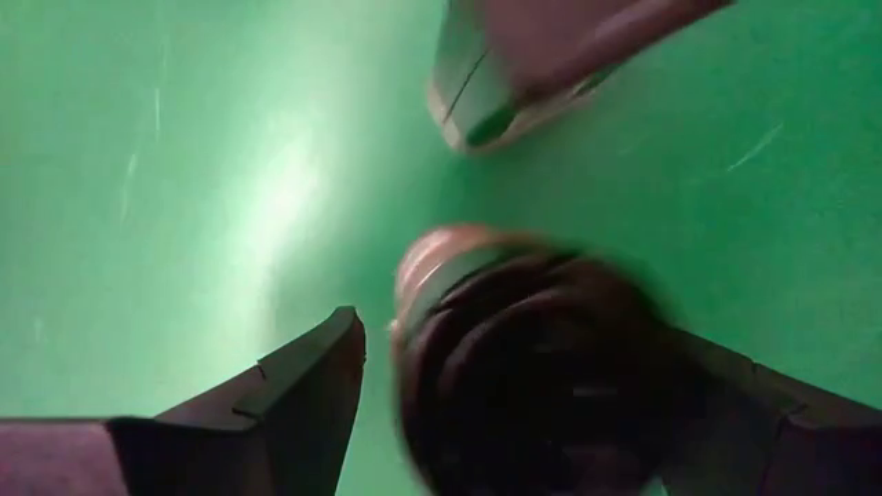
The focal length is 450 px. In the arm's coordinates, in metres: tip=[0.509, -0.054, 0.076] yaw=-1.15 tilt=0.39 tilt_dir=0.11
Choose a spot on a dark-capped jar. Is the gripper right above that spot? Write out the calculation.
Dark-capped jar: pixel (517, 365)
Going straight down, the gripper lands at: (486, 330)
Error right in the image ~ -0.002 m
Error up in the image ~ 0.000 m
Image right, in the arm's axes = (cos(yaw), sin(yaw)) = (cos(-1.15), sin(-1.15)) = (0.408, -0.913)
Image up, in the arm's axes = (-sin(yaw), cos(yaw)) = (0.913, 0.408)
Move = error right * image right + error up * image up = -0.002 * (0.408, -0.913) + 0.000 * (0.913, 0.408) = (-0.001, 0.002) m
Goal = tip + move = (0.509, -0.054) + (-0.001, 0.002) = (0.508, -0.052) m
Length of the move = sqrt((-0.001)**2 + 0.002**2) = 0.002 m
Lined up (within 0.02 m)? 0.002 < 0.02, so yes
